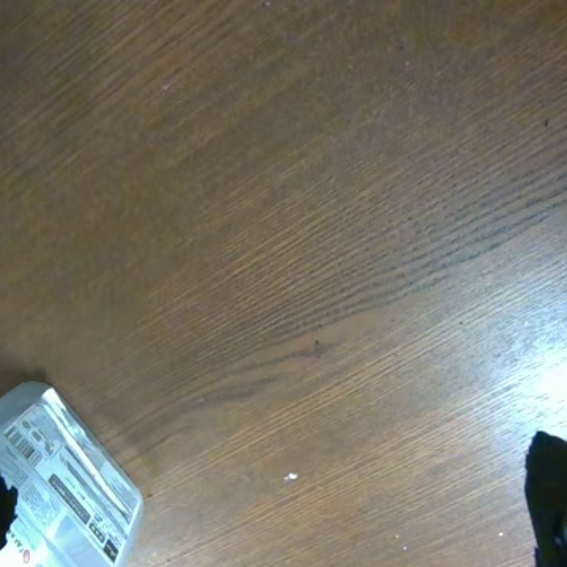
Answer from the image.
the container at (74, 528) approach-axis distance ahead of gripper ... 4.2 inches
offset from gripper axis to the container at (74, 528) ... Left 3.3 inches / down 5.7 inches
